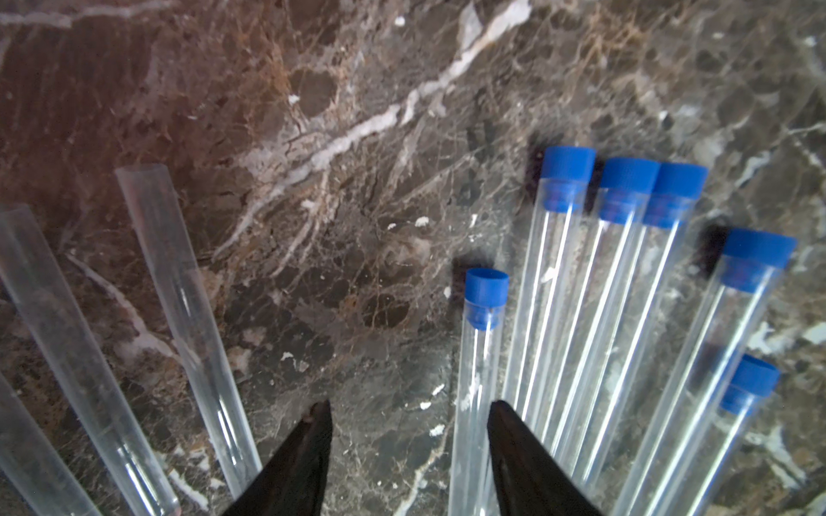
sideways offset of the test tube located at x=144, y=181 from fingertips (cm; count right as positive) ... -10.6
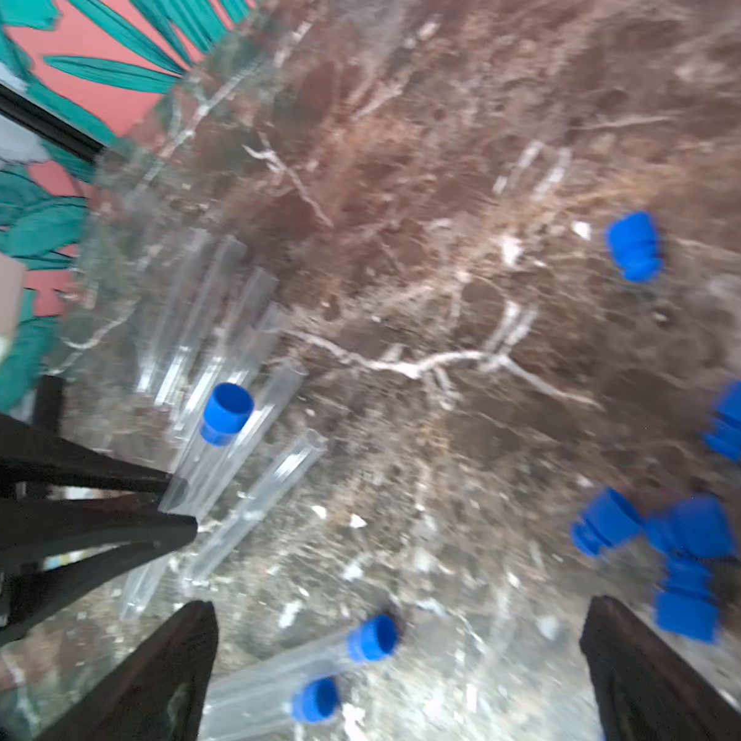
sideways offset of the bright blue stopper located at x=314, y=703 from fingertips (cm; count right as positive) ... -3.7
